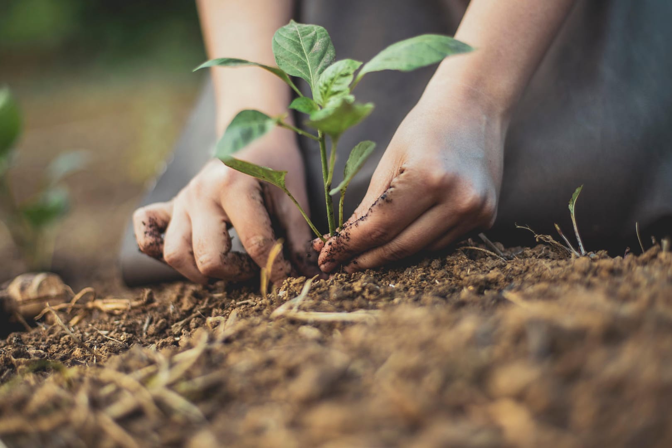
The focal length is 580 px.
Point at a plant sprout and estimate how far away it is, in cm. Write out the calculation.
Location: (323, 103)
Opposite edges: (230, 167), (436, 34)
Span in pixels = sqrt((436 - 230)**2 + (167 - 34)**2) = 245 px
Physical span ~ 14.5 cm
Distance from the camera = focal length * physical span / span in pixels = 580 * 14.5 / 245 = 34.3 cm
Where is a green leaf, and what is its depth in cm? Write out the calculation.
Location: (415, 53)
Opposite edges: (357, 76), (466, 44)
Span in pixels = sqrt((466 - 357)**2 + (76 - 44)**2) = 114 px
Physical span ~ 6.0 cm
Distance from the camera = focal length * physical span / span in pixels = 580 * 6.0 / 114 = 30.5 cm
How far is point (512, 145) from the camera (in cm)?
51.5
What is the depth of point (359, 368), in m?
0.256
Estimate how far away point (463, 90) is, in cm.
42.0
